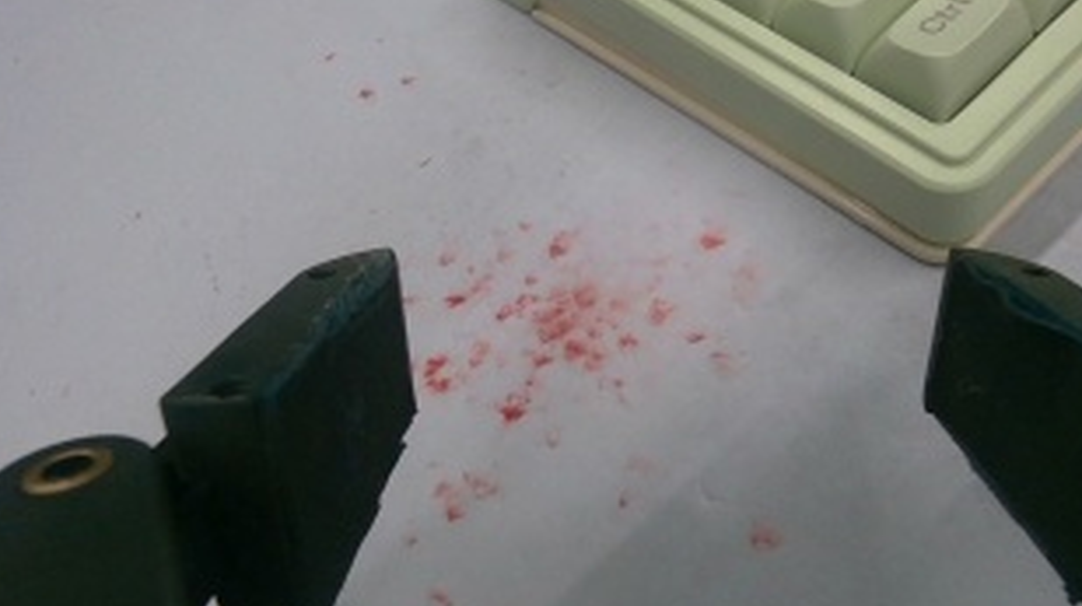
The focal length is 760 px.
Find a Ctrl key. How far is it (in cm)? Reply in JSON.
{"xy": [961, 29], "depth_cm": 11.7}
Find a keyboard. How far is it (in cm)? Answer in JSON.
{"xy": [912, 57], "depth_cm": 11.8}
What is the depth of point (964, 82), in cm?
11.8
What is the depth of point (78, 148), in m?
0.228
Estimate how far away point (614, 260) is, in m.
0.153
